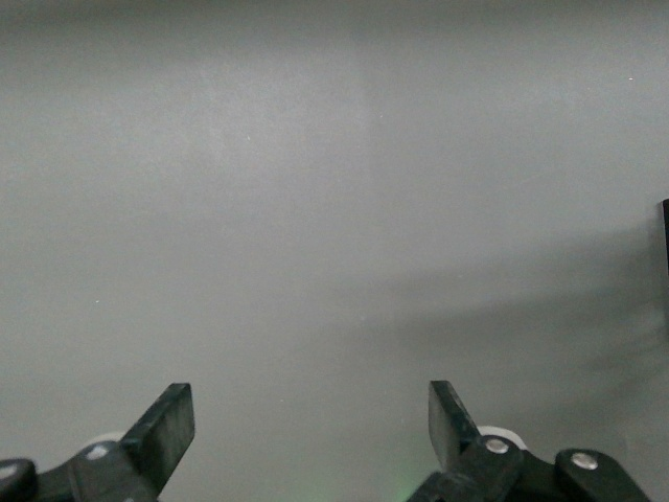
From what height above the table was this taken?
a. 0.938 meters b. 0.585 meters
b.

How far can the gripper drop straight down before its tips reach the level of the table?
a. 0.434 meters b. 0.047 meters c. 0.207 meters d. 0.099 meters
a.

